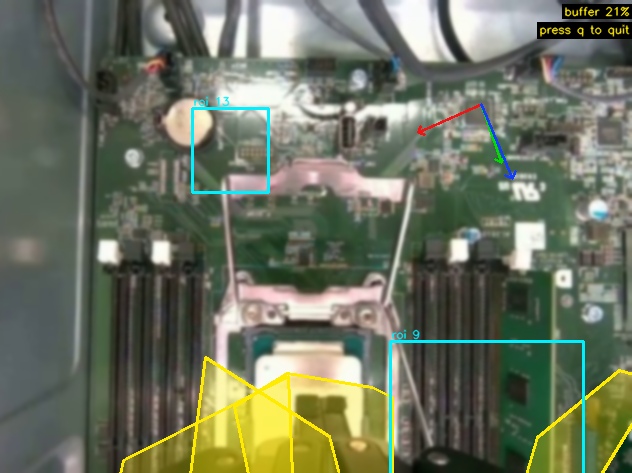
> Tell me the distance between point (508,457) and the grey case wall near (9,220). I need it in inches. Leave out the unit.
7.7
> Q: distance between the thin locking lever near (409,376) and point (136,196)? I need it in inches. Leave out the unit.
5.3
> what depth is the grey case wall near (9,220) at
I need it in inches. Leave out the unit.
5.3
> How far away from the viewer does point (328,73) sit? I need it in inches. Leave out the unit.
7.6
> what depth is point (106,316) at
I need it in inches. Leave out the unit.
7.2
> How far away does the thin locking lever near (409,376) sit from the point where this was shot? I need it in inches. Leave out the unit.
7.4
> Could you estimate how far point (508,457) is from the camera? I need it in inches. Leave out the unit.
7.1
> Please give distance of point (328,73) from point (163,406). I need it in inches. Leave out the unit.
6.1
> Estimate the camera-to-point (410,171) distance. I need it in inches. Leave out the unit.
7.8
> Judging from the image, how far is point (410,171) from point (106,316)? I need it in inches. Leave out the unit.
5.5
